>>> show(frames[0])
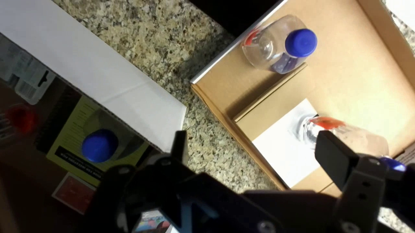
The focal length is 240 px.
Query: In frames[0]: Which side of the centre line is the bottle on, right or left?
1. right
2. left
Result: 1
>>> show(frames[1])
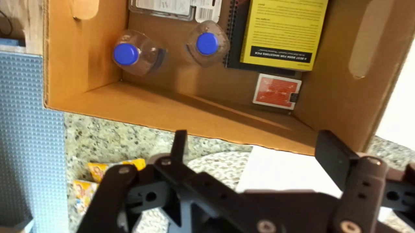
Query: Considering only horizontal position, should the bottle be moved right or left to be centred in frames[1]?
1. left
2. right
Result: 2
